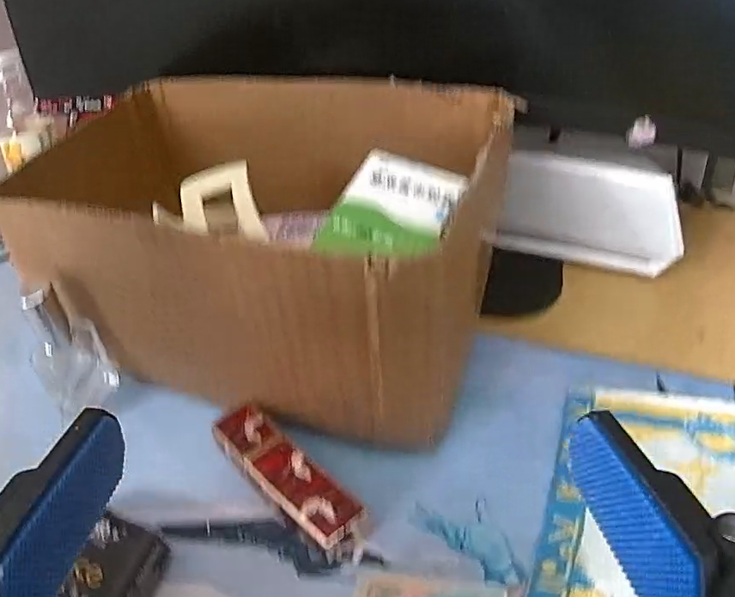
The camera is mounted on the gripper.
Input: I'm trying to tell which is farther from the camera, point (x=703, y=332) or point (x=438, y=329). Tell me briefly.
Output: Point (x=703, y=332), by depth.
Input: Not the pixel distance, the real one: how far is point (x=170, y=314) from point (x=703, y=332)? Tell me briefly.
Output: About 285 mm.
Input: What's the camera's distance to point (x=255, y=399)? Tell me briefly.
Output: 222 mm from the camera.
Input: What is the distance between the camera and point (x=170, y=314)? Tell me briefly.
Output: Around 200 mm.
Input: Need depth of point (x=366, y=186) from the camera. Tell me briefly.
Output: The camera is 206 mm from point (x=366, y=186).
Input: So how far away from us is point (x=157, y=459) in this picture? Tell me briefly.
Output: Depth: 220 mm.
